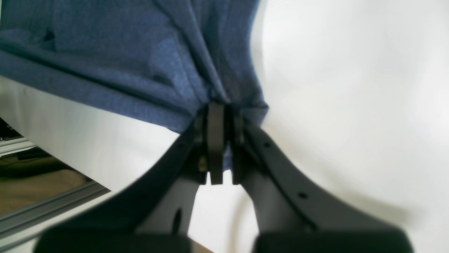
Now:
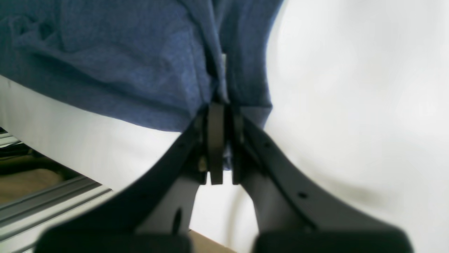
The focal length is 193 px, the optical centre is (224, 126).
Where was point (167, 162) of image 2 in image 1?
on the gripper
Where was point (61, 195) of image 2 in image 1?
[76, 194]
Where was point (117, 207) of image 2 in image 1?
on the gripper
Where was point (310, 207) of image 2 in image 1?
on the gripper
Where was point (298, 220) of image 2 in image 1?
on the gripper
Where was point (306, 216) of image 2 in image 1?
on the gripper
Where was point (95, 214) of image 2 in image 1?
on the gripper
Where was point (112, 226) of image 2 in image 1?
on the gripper
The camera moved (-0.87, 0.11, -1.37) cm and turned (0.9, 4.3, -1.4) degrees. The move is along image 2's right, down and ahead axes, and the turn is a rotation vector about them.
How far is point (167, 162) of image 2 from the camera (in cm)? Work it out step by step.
In image 1: it moves with the camera, so can't triangulate
Estimated depth ≈ 7.3 cm
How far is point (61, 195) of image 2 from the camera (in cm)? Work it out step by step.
In image 1: (76, 194)
Lens distortion: small
With the camera's turn undone = (76, 194) rotated by (-0.9, -4.3, 1.4) degrees = (49, 198)
Shift in x = 49 − 61 = -12 px
Pixels from centre = 49 − 224 = -175 px
Depth = (focal length × move right − pixels from centre × move ahead) ÷ shift = (193 × (-0.87) − (-175) × (-1.37)) ÷ (-12) = (-167.91 − 239.75) ÷ (-12) = -407.66 ÷ (-12) = 34.0 cm
